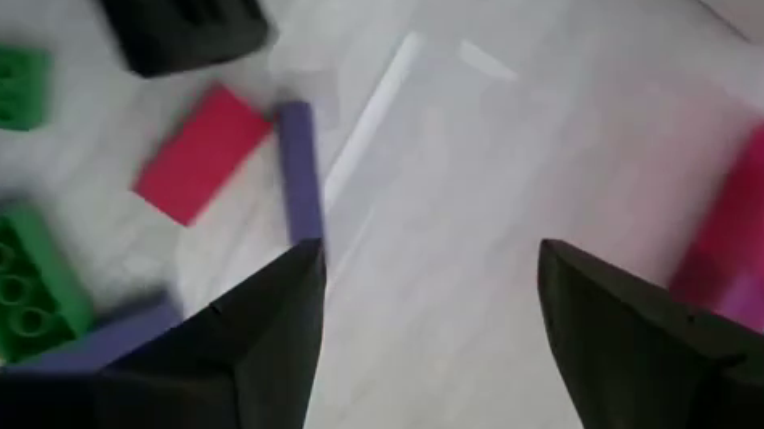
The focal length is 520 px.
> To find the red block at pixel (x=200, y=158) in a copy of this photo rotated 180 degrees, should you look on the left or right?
right
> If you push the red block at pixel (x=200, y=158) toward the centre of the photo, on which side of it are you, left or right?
left
